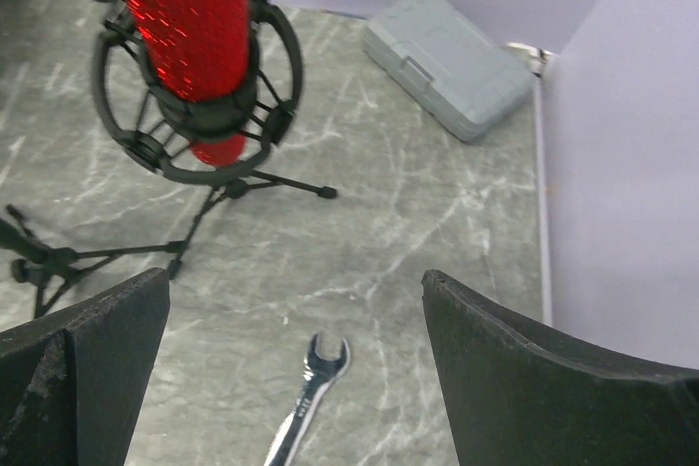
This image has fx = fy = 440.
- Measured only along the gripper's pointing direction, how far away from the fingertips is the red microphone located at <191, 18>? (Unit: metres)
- 0.052 metres
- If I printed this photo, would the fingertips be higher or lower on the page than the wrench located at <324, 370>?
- Higher
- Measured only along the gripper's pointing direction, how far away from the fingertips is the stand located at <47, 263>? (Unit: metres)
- 0.131 metres
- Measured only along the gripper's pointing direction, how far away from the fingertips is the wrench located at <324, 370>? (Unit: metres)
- 0.079 metres
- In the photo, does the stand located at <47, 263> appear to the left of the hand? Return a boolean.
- True
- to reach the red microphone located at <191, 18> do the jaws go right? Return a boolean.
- False
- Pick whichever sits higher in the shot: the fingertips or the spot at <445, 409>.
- The fingertips
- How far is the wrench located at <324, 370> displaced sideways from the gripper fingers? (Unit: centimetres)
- Right 1.9 centimetres
